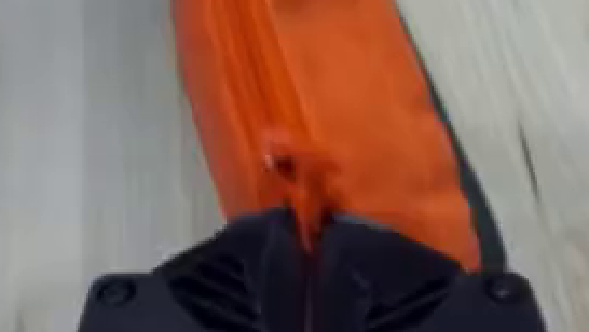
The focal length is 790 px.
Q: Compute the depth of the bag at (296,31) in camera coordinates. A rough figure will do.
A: 24 cm
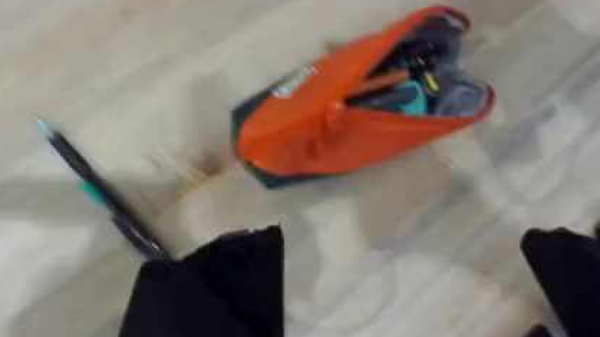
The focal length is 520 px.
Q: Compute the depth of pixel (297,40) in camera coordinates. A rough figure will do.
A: 48 cm
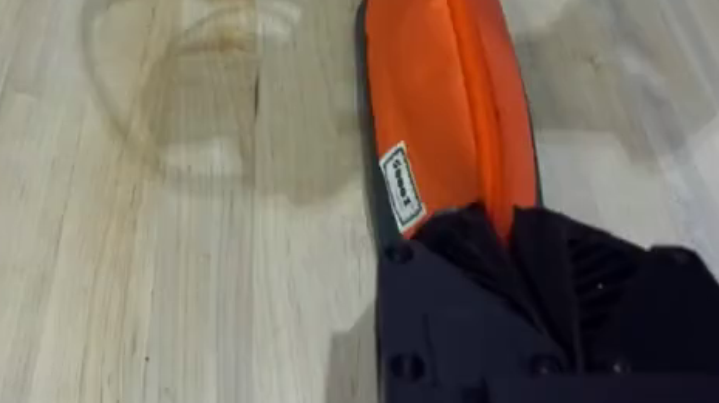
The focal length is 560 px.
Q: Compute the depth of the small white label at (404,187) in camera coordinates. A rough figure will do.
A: 23 cm
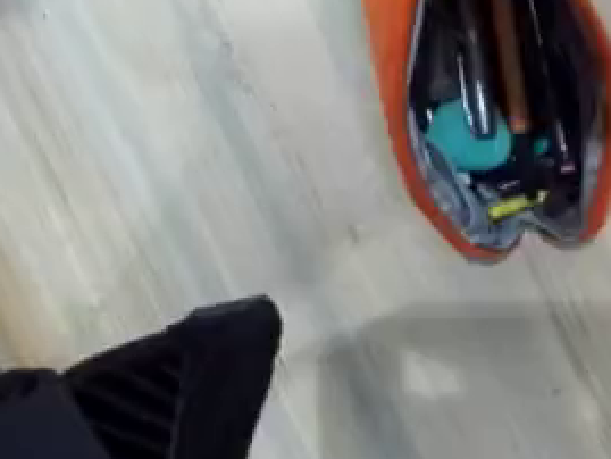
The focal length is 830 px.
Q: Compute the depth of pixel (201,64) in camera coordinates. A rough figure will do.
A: 45 cm
